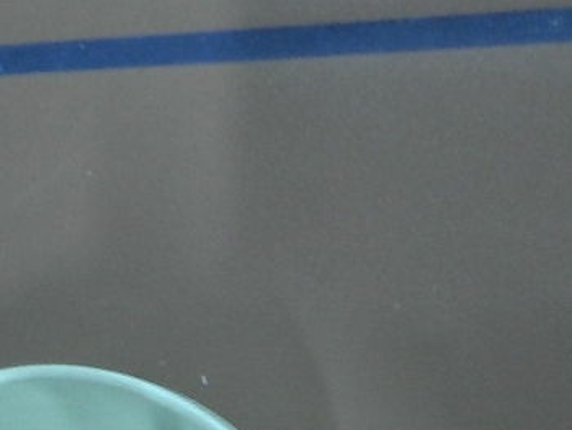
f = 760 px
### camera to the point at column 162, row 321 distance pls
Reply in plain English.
The depth is 22.5 centimetres.

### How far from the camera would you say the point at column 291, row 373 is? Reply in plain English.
The point at column 291, row 373 sits about 21.8 centimetres away.

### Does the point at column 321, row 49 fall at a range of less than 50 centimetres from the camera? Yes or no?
Yes.

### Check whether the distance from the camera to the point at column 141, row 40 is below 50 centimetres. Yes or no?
Yes.

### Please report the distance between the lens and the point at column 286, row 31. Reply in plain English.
Maybe 22.8 centimetres.

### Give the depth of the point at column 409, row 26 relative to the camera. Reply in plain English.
Roughly 22.2 centimetres from the viewpoint.

